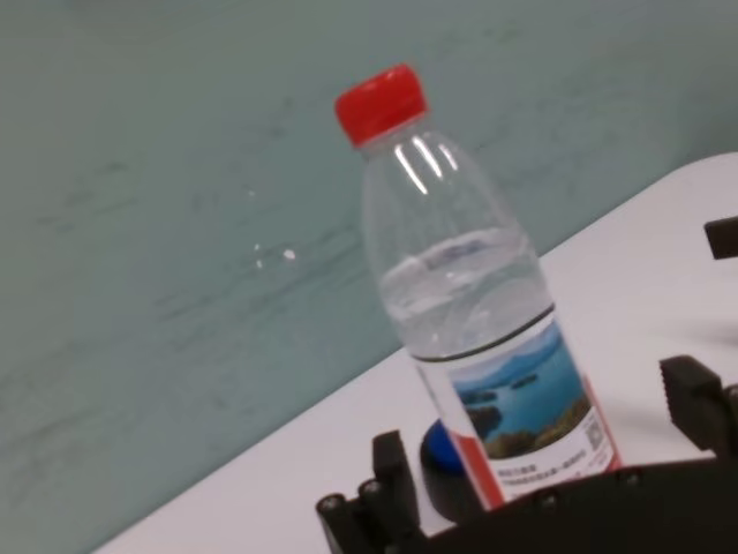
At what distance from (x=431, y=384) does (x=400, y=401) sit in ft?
0.861

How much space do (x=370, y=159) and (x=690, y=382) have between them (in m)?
0.133

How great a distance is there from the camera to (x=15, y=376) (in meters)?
0.487

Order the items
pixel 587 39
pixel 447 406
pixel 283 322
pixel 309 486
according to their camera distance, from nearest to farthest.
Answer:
pixel 447 406 < pixel 309 486 < pixel 283 322 < pixel 587 39

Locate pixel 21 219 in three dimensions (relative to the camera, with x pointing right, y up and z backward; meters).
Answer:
(-0.244, 0.048, -0.480)

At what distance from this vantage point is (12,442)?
0.490 meters

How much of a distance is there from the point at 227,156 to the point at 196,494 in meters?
0.261

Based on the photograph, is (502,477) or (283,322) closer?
(502,477)

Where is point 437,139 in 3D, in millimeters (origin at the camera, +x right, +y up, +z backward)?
(22, 55, -253)

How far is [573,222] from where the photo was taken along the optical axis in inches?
27.84

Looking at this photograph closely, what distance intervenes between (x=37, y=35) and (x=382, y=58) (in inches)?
10.36

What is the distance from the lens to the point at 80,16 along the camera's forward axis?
484 mm

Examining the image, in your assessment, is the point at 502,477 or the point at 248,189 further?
the point at 248,189

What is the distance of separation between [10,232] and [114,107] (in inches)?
4.43

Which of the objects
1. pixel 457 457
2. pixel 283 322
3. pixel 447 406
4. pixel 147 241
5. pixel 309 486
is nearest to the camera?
pixel 447 406

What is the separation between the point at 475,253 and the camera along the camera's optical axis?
0.247 m

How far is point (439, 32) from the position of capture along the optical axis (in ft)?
2.013

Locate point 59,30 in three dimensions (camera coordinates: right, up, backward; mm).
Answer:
(-218, 177, -479)

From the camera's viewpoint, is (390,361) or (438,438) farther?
(390,361)

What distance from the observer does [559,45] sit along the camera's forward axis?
675 millimetres

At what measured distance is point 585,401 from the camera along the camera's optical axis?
273 millimetres

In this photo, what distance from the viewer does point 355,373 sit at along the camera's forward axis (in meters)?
0.608

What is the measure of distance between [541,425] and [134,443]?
0.368 m
